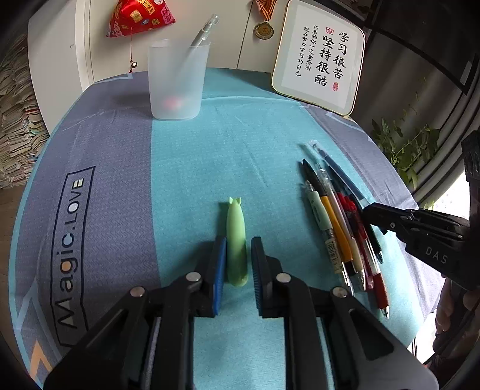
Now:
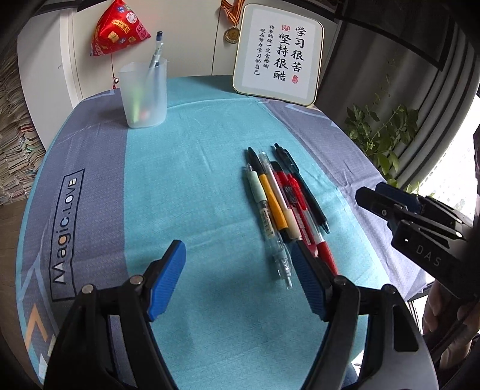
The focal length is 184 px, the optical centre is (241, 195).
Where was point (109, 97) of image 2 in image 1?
[127, 81]
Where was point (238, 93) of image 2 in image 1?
[276, 93]
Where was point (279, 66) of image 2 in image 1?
[321, 70]
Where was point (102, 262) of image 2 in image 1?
hidden
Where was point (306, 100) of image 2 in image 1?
[344, 110]
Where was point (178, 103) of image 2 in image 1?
[213, 96]
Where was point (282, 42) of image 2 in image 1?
[325, 45]
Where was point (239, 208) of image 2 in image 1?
[303, 237]
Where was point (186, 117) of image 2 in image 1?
[225, 113]
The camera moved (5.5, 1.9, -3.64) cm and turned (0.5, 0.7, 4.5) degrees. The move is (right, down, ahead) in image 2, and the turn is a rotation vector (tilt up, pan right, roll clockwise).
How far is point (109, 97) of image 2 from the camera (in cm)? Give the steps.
In image 1: (127, 81)
Lens distortion: too large to triangulate
Estimated depth ≈ 29.8 cm
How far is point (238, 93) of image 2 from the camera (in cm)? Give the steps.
In image 1: (276, 93)
Lens distortion: too large to triangulate
Estimated depth ≈ 35.1 cm
